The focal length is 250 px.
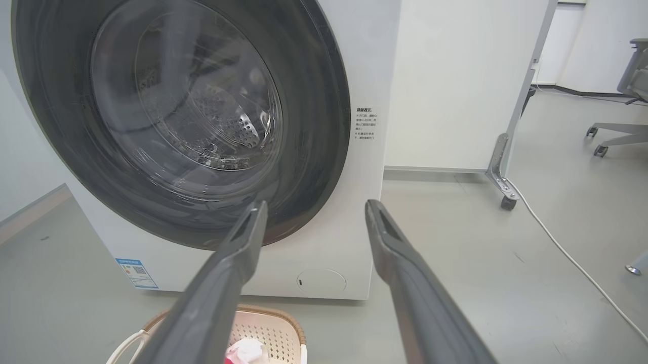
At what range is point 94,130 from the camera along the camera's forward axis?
0.41 metres

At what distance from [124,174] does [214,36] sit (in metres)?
0.30

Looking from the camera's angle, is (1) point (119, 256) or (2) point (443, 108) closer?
(1) point (119, 256)

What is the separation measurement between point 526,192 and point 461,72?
0.59 metres

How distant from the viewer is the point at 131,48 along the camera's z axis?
1.174 ft

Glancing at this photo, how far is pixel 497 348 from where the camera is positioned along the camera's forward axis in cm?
51.9

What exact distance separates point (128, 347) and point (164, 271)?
22.0cm

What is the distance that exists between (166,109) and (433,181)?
1.07 meters

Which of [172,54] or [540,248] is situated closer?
[172,54]

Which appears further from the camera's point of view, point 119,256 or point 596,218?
point 596,218

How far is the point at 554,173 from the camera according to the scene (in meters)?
1.18

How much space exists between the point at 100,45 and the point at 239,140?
0.748 ft

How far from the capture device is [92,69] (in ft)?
1.17

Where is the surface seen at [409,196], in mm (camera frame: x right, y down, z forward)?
(363, -25, 1053)

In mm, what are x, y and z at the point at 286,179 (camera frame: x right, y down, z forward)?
(-62, -38, 414)

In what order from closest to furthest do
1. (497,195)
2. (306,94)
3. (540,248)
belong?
1. (306,94)
2. (540,248)
3. (497,195)

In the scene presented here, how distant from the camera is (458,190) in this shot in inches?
42.26

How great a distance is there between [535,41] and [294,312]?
1105 mm

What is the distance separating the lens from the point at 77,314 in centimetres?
62.4

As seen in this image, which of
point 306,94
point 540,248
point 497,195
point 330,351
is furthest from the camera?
point 497,195

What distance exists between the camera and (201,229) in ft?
1.54

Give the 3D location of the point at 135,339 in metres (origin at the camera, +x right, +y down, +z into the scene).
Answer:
(-0.317, 0.232, 0.407)

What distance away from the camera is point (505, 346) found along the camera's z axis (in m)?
0.53
